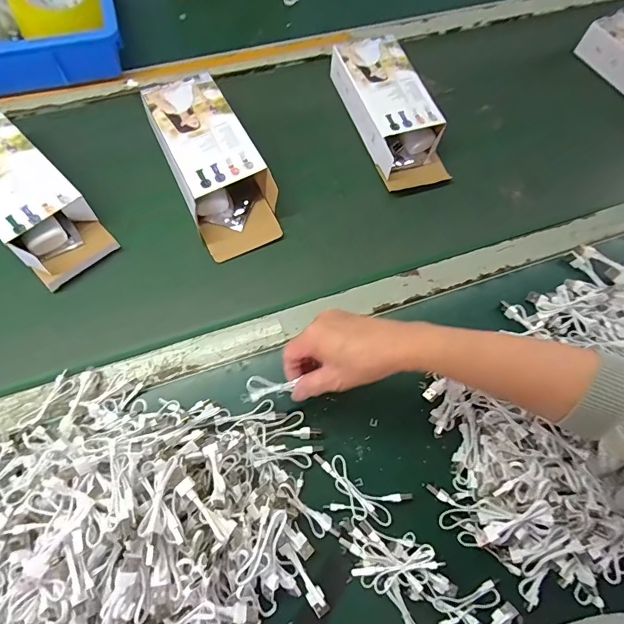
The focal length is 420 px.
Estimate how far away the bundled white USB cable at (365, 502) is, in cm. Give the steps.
Edge pixels: (314, 454), (401, 503)
Real span ≈ 10.0 cm
Apparent span = √((401 - 314)² + (503 - 454)²) = 100 px
Depth = focal length × real span / apparent span = 420 × 10.0 / 100 = 42.0 cm
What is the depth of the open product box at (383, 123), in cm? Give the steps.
Edge pixels: (358, 40), (432, 184)
Real span ≈ 23.4 cm
Apparent span = √((432 - 358)² + (184 - 40)²) = 162 px
Depth = focal length × real span / apparent span = 420 × 23.4 / 162 = 60.7 cm
